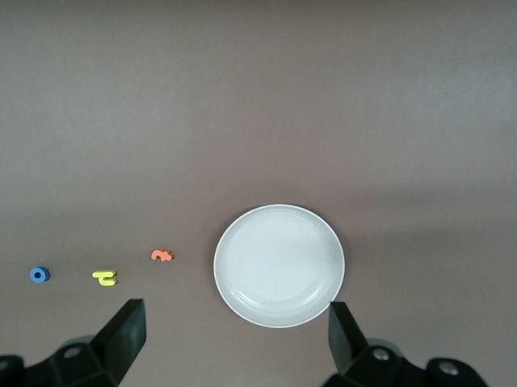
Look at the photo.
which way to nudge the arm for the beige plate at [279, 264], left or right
right
